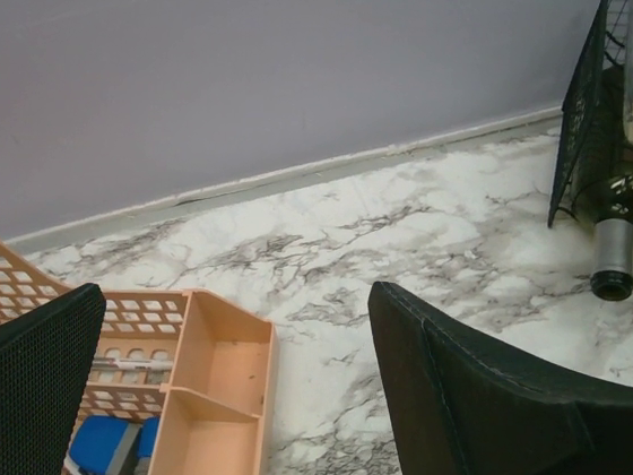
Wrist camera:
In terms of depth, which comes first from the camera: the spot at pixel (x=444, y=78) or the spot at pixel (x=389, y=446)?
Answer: spot at pixel (x=389, y=446)
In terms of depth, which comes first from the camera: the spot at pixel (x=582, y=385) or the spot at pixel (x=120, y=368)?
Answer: spot at pixel (x=582, y=385)
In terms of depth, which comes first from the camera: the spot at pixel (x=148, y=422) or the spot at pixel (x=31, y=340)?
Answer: spot at pixel (x=31, y=340)
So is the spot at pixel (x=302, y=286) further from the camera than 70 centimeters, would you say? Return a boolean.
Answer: False
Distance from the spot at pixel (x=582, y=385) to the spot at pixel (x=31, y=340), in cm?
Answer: 10.0
